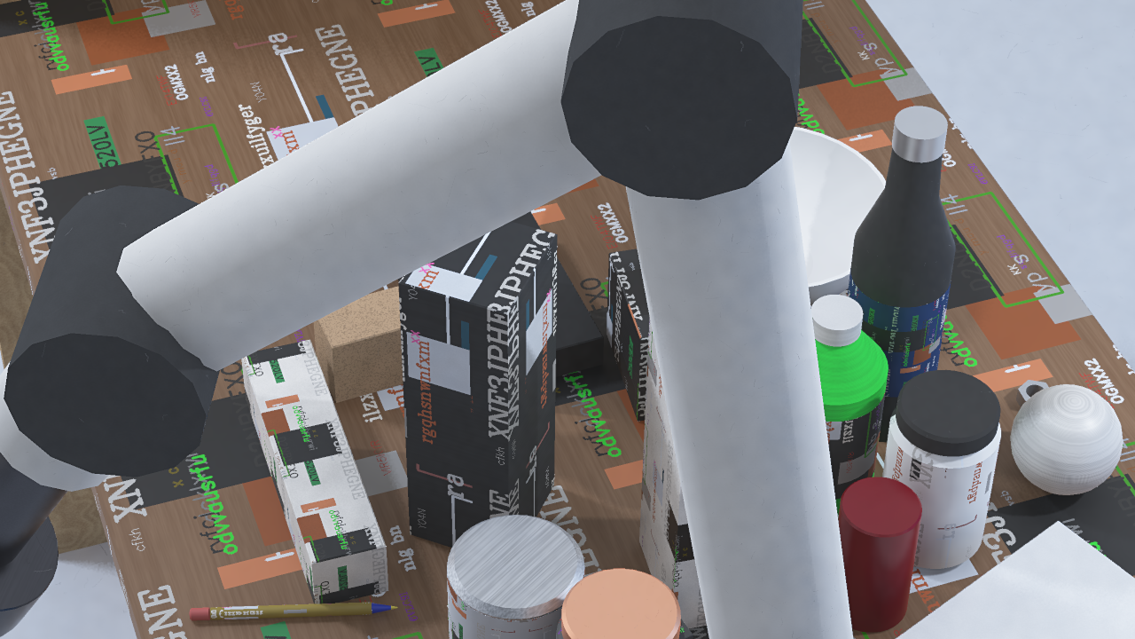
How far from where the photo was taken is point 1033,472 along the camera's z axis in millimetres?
1563

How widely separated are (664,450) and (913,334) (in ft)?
0.651

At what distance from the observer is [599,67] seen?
2.826 feet

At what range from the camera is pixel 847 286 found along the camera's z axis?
166.8 centimetres

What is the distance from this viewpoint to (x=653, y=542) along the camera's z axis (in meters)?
1.520

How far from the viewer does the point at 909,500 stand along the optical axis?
147.1 centimetres

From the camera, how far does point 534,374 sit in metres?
1.483

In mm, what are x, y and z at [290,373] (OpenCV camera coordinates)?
(-170, 33, 1602)

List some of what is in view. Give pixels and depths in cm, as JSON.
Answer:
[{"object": "ball", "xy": [1066, 439], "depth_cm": 154.6}, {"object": "jar", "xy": [945, 461], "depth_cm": 148.0}]

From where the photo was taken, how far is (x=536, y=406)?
4.943 feet

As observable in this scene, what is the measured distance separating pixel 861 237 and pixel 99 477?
0.607m

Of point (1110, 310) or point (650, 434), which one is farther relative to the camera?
point (1110, 310)

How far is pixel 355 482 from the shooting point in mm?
1537

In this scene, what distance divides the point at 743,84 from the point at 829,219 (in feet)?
2.949

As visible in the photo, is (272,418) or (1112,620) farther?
(272,418)

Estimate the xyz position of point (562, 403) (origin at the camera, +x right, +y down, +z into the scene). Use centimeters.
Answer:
(-0.3, 5.3, 164.3)

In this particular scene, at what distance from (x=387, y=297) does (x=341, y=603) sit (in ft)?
0.713

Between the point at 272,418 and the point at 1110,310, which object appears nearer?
the point at 272,418
